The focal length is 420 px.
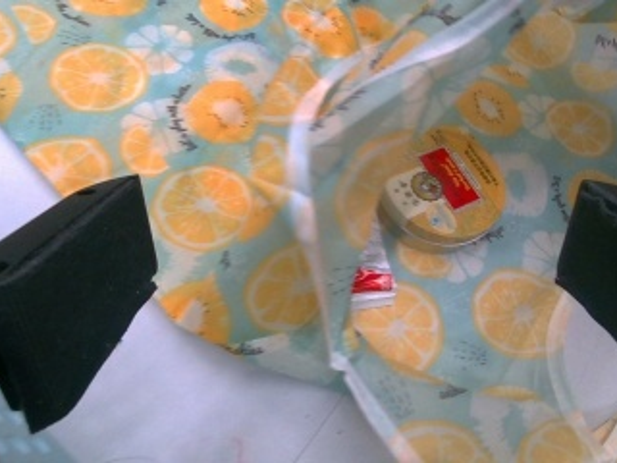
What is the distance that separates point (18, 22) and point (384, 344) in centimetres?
28.2

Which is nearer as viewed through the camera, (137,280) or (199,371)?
(137,280)

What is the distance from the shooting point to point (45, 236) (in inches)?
2.60

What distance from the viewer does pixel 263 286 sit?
0.573 ft

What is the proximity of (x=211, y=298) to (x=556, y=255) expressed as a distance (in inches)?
7.63

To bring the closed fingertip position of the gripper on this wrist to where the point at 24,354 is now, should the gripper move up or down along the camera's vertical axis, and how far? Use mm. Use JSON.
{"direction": "down", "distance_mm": 22}

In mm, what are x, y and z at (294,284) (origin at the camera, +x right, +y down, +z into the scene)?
(-6, 22, 174)

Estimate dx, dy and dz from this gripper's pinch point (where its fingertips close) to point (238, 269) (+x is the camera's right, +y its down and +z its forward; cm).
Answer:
(-3.9, 2.0, 7.0)

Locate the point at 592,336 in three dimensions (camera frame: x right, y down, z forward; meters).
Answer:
(0.155, 0.058, 0.220)

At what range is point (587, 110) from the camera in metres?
0.285

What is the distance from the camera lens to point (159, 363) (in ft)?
0.630

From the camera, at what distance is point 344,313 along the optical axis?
169mm

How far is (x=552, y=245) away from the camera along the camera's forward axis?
23.8 centimetres

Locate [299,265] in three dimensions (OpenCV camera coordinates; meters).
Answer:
(-0.003, 0.014, 0.171)

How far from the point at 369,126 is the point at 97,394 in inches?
6.31

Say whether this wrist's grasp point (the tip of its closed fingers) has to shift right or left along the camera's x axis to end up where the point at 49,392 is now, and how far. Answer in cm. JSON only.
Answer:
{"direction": "left", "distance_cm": 4.8}

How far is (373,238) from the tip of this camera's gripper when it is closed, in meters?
0.106

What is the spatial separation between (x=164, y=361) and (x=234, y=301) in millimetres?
48

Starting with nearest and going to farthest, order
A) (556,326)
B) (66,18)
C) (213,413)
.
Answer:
(213,413)
(556,326)
(66,18)

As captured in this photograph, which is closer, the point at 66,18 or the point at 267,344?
the point at 267,344

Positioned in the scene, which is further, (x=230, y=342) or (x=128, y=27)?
(x=128, y=27)

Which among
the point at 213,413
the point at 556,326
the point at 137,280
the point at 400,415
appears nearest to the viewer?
the point at 137,280

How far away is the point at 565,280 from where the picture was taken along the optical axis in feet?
0.268

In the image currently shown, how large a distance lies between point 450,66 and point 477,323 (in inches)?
5.31

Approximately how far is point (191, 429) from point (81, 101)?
188mm

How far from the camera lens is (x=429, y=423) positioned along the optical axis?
161mm

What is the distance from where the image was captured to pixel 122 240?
0.256 feet
